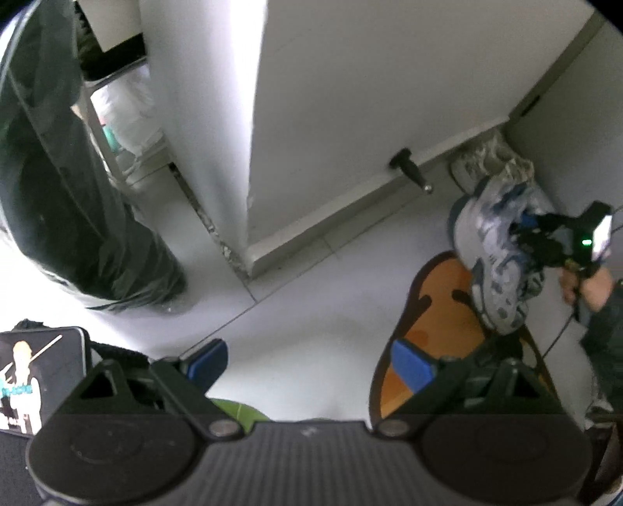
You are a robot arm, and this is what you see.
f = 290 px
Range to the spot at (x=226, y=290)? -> 39.5 centimetres.
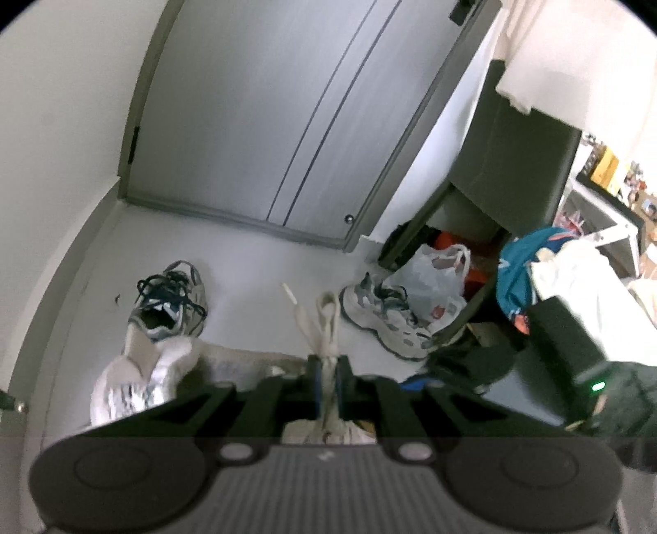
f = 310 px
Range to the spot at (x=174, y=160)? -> 73.0 centimetres.
